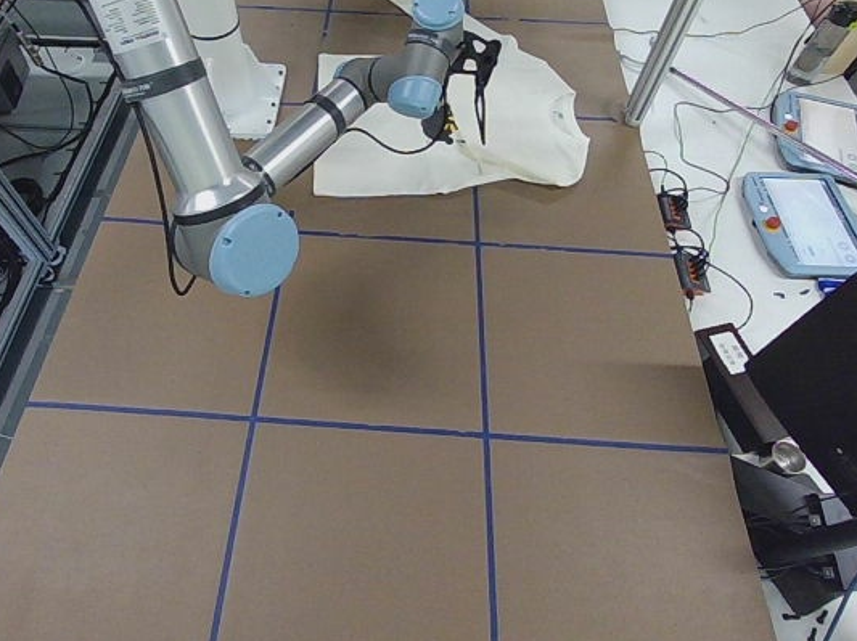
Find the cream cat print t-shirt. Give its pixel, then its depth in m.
(534, 130), 1.436 m
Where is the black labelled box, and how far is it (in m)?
(750, 416), 1.073 m
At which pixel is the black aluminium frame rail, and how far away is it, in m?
(84, 129), 2.445 m
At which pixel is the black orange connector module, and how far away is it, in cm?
(674, 209), 137.9 cm
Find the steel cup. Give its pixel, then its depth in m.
(785, 453), 1.070 m
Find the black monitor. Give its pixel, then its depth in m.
(819, 383), 0.877 m
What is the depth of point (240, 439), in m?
1.004
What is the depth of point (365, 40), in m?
1.629
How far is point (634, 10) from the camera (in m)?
1.906
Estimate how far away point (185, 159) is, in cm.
66.9
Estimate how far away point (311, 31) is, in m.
1.656
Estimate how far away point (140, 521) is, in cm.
92.9
